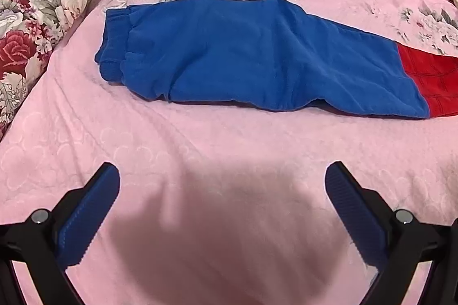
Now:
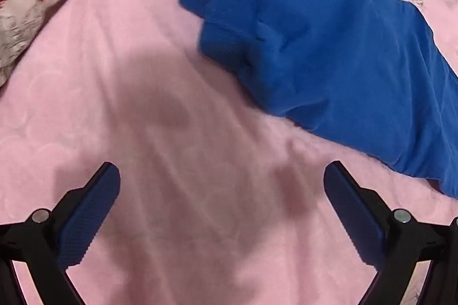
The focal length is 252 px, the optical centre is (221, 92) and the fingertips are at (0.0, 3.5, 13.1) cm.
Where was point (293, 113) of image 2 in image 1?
[164, 96]
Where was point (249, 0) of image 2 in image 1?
[123, 44]
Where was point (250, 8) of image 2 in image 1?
[124, 48]
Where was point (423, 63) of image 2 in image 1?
[288, 30]
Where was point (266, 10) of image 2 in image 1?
[131, 45]
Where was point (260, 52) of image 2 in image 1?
[125, 64]
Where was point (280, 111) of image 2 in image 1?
[155, 97]
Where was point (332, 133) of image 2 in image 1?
[199, 100]
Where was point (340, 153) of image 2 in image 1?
[209, 111]
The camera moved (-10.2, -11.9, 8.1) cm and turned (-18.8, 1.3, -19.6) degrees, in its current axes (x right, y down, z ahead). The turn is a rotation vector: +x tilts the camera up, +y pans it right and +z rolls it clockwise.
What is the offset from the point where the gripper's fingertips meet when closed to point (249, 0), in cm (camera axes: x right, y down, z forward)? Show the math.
Match in image 1: (123, 44)
Lens distortion: too large to triangulate
Estimated depth ≈ 16.1 cm
Right of the camera ≈ 1.9 cm
Down from the camera ≈ -6.2 cm
Offset = (right, down, depth) - fingertips = (1.9, -6.2, 16.1) - (0.0, 3.5, 13.1) = (1.9, -9.7, 3.0) cm
Between the fingers? no
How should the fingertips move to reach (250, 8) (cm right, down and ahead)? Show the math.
Match in image 1: (124, 48)
Lens distortion: too large to triangulate
Estimated depth ≈ 15.9 cm
Right of the camera ≈ 1.9 cm
Down from the camera ≈ -5.5 cm
Offset = (right, down, depth) - fingertips = (1.9, -5.5, 15.9) - (0.0, 3.5, 13.1) = (1.9, -9.0, 2.8) cm
Between the fingers? no
